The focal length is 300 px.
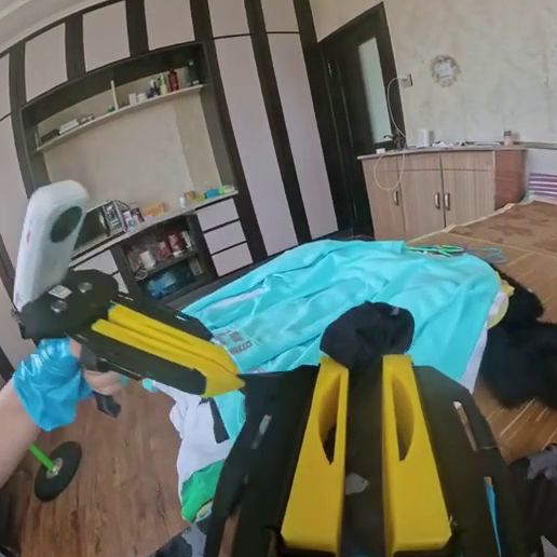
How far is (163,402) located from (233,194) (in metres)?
2.045

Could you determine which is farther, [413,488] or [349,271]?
[349,271]

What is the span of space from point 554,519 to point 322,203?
342.1 centimetres

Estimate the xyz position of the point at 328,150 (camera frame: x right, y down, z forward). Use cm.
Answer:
(47.5, -141.4, 322.4)

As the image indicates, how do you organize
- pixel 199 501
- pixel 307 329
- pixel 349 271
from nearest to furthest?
1. pixel 199 501
2. pixel 307 329
3. pixel 349 271

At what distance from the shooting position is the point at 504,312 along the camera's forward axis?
1.382 feet

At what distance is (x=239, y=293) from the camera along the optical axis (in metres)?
0.768

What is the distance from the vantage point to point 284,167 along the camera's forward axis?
3134 mm

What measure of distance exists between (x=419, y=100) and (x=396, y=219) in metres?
1.047

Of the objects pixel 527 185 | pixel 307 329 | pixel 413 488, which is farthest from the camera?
pixel 527 185

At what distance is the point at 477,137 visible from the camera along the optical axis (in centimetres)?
175.4

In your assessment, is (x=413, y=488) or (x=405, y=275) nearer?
(x=413, y=488)

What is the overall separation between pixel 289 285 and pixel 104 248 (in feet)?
8.327

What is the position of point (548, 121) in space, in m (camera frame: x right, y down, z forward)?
(1.471, -1.092, 1.234)

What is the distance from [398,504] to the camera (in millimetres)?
49

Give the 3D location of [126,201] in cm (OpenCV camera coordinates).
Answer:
(-160.0, -85.3, 307.0)

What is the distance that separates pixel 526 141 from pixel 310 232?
232.4 cm

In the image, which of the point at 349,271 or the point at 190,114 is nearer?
the point at 349,271

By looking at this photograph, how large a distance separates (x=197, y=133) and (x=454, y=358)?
3475 mm

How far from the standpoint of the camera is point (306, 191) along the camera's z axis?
327.6cm

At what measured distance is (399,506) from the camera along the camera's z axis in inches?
1.91

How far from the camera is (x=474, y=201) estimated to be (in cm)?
153.7

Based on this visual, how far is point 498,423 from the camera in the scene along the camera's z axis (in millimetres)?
294
